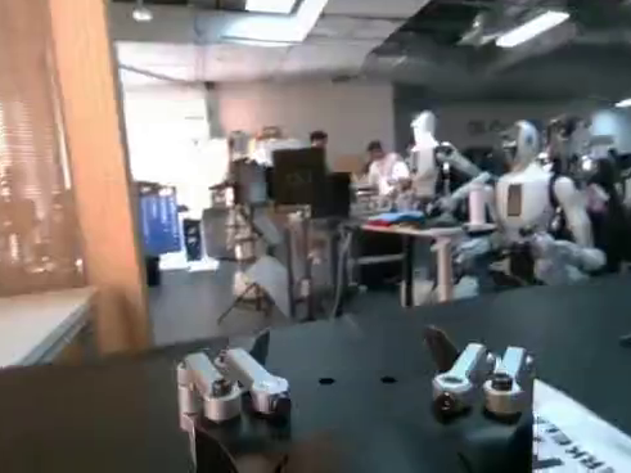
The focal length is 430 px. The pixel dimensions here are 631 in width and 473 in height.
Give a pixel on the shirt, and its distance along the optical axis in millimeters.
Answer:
(602, 444), 332 millimeters

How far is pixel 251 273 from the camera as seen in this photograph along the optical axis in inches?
144.30

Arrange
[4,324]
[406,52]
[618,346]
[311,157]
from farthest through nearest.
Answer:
[406,52] → [311,157] → [4,324] → [618,346]

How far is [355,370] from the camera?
0.521m

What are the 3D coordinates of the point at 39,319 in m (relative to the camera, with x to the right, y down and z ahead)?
(-0.569, 0.171, 0.885)

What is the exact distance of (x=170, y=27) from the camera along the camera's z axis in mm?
3790

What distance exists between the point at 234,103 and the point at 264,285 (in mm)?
2504

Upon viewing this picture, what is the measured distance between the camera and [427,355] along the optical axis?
0.545 metres

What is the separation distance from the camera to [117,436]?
1.379 feet

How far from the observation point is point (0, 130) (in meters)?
1.173

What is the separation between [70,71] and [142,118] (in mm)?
4468

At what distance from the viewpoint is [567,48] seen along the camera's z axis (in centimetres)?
439.1

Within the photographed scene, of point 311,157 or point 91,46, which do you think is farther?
point 311,157

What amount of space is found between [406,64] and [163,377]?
15.908 feet

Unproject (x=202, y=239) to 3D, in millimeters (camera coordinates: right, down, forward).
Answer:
(-1415, 41, 5363)

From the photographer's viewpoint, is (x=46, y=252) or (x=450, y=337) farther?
(x=46, y=252)

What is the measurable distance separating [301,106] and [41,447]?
16.316 feet

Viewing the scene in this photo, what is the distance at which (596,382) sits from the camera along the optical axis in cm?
43.6
